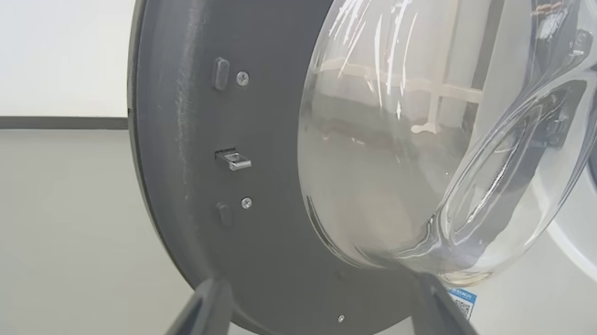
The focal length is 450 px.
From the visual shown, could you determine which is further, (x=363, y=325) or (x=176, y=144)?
(x=363, y=325)

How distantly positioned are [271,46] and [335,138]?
68 millimetres

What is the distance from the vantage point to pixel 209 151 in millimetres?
254

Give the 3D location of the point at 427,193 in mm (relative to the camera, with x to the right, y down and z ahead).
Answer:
(88, 18, 299)

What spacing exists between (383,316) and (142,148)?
291 mm

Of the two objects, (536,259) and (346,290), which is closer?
(346,290)

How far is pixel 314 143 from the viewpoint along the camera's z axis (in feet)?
0.943

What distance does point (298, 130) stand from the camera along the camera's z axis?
11.21 inches

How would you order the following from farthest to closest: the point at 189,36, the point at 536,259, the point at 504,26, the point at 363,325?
the point at 536,259 > the point at 363,325 > the point at 504,26 > the point at 189,36

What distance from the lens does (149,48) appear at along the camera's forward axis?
24.0cm

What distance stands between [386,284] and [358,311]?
0.123 feet

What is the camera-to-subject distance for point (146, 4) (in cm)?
23.7

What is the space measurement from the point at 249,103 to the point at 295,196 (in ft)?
0.251

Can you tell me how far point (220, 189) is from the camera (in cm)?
26.6

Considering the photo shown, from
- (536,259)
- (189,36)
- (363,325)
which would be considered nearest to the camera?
(189,36)

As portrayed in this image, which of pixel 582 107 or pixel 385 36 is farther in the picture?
pixel 582 107

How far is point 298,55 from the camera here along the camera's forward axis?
0.873 feet

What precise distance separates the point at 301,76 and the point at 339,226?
0.383 ft

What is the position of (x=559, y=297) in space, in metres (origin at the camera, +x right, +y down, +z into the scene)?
(0.356, 0.177, 0.570)

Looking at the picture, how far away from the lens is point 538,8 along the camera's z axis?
31.6cm

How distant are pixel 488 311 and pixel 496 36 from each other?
48.7 centimetres

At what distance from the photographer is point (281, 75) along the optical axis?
0.264 m

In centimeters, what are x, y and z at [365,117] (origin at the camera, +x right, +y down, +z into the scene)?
(4.1, -3.0, 27.6)
